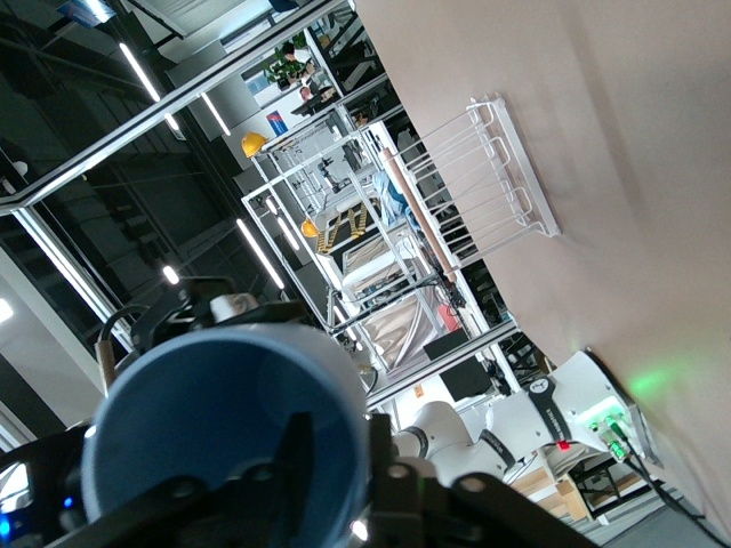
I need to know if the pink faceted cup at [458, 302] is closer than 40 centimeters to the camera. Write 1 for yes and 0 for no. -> I don't see a pink faceted cup.
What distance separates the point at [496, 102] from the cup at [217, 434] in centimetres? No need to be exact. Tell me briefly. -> Close to 61 centimeters.
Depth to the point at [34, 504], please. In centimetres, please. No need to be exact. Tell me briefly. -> The depth is 25 centimeters.
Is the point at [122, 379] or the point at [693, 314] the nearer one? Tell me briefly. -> The point at [122, 379], by the look of it.
